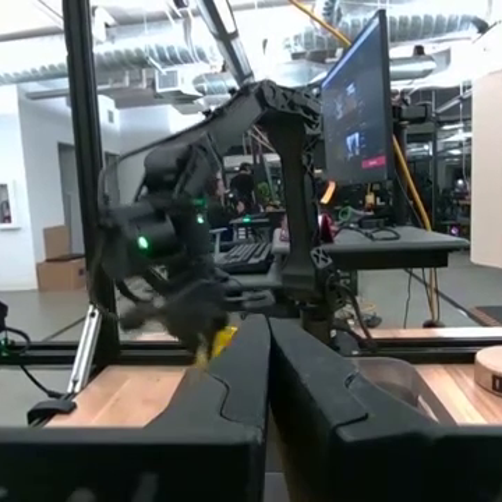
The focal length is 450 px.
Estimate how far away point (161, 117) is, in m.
5.307
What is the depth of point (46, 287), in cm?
525.9
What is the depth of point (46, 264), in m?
5.251
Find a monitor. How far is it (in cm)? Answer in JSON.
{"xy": [357, 113], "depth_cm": 119.0}
